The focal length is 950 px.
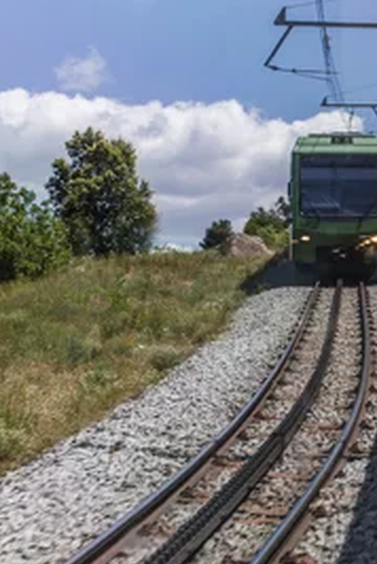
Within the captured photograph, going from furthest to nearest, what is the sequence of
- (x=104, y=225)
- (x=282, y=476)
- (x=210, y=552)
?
(x=104, y=225), (x=282, y=476), (x=210, y=552)

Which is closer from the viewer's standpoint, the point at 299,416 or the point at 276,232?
the point at 299,416

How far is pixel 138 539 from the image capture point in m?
6.20

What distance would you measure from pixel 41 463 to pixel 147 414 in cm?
202

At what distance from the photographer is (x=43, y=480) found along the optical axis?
818 centimetres

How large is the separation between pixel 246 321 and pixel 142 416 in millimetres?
7321

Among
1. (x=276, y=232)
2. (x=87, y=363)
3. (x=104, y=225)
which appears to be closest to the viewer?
(x=87, y=363)

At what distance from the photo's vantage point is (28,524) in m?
6.83

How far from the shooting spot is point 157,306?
1929cm

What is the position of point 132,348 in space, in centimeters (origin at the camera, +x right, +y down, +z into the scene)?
(-89, 108, 1542)

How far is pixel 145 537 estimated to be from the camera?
624 cm

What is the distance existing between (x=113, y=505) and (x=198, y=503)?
68 centimetres

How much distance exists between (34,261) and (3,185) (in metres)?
3.08

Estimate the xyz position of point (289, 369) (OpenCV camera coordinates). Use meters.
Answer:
(1.29, 1.12, 12.07)

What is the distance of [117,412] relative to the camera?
36.3 feet

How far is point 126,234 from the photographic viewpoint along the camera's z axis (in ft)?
106

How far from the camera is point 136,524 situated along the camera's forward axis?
21.0 ft

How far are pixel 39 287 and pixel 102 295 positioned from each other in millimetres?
2896

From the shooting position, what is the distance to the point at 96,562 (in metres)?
5.75

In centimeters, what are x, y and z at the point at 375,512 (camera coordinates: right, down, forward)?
(124, 152, 618)

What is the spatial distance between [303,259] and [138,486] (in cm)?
1223

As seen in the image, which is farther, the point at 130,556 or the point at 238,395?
the point at 238,395
